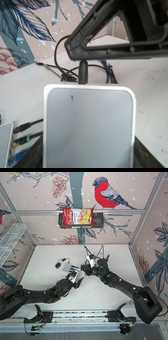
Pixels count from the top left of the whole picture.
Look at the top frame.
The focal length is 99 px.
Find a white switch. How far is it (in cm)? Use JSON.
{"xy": [89, 124], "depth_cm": 6.8}
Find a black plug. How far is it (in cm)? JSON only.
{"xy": [83, 72], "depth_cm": 8.2}
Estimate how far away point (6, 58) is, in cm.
46.1
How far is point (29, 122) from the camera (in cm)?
24.3
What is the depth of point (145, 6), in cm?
6.5
